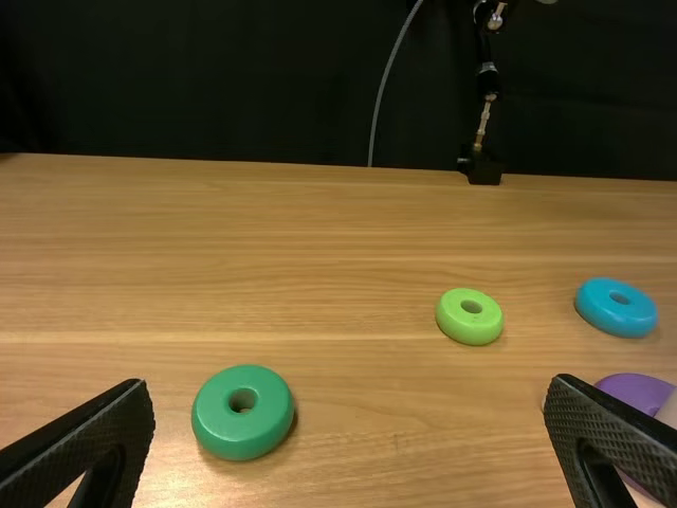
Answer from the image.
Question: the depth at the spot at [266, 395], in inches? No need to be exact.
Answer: 9 in

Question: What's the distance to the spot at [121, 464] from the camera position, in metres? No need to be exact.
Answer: 0.07 m

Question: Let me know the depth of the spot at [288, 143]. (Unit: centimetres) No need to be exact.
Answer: 70 cm

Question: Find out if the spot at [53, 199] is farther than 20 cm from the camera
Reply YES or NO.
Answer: YES

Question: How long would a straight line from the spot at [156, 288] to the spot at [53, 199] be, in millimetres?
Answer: 219 mm

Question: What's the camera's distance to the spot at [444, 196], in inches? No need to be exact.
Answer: 22 in

